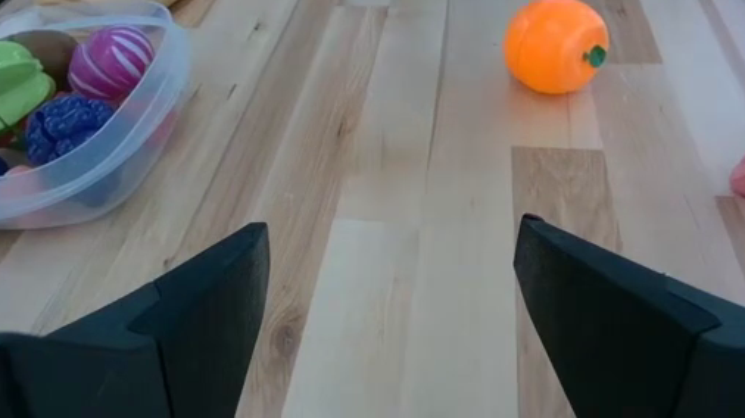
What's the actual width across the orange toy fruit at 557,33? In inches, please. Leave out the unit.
2.2
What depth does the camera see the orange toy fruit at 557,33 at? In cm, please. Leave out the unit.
25.9
